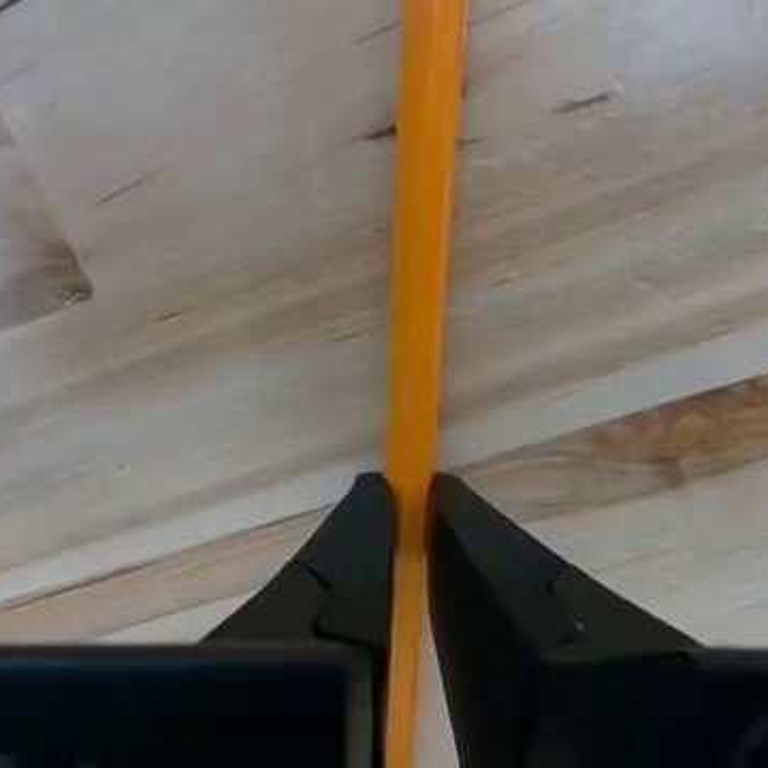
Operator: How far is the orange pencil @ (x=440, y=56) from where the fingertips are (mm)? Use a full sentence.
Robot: Distance from the claw tips to the orange pencil @ (x=440, y=56) is estimated at 65 mm.
